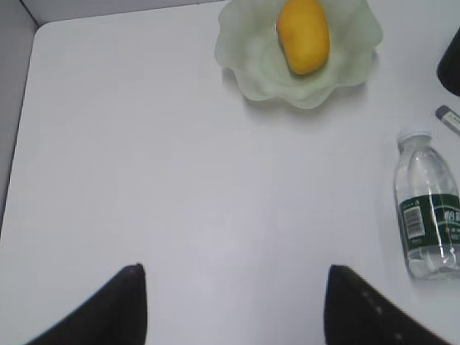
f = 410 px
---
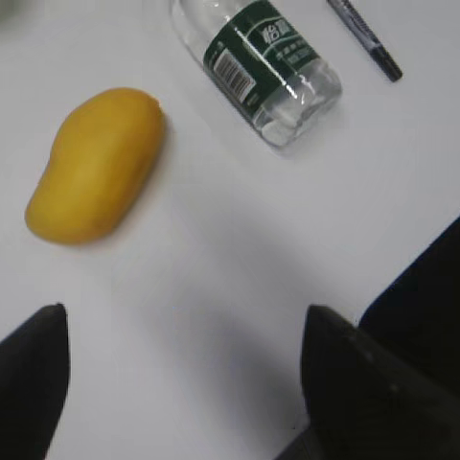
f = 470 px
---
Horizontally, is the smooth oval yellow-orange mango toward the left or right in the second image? left
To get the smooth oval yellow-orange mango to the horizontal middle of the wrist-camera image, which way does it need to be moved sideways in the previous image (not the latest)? left
